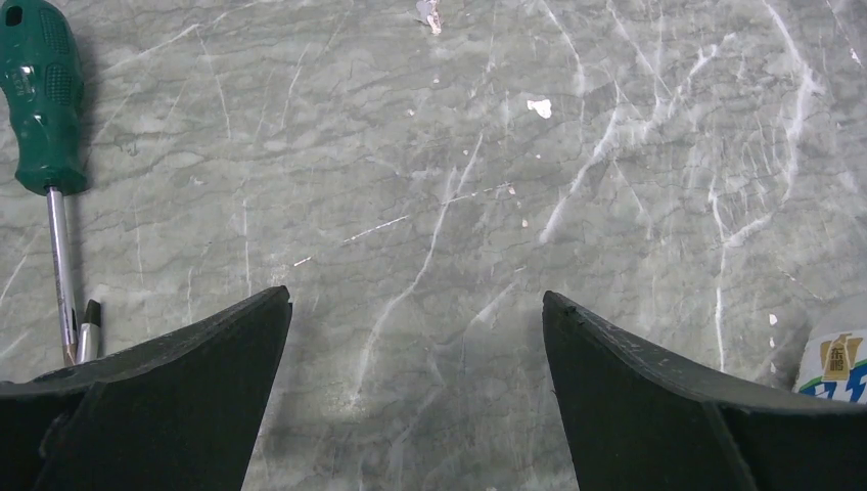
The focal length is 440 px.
[request] How far must the arm move sideways so the gripper is aligned with the green-handled screwdriver? Use cm. Digits only. Positive means right.
[reply] -15.3
[request] Tell me whether the jaws would still fall short of the green-handled screwdriver once pushed 3.8cm along their axis. (Y/N)
[reply] Y
